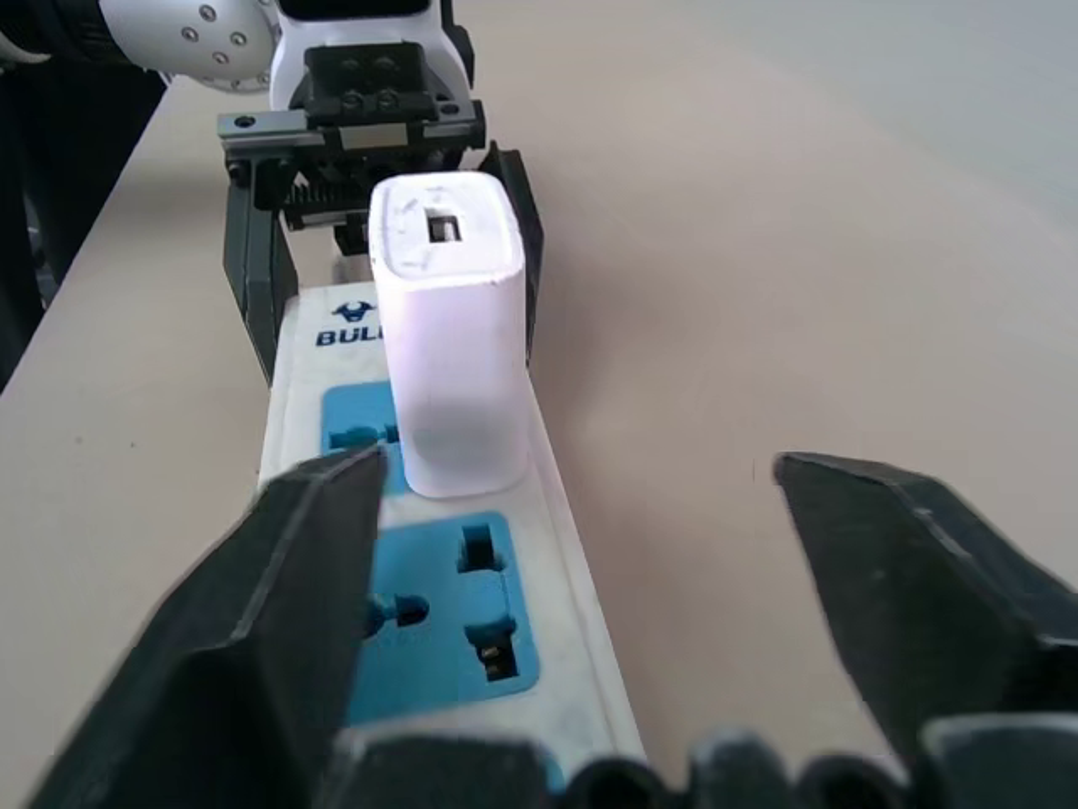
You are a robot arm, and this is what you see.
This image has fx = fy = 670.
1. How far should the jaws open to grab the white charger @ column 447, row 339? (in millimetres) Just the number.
24
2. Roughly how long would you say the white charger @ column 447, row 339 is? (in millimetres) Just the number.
62
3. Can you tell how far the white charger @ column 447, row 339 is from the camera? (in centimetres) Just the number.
11.0
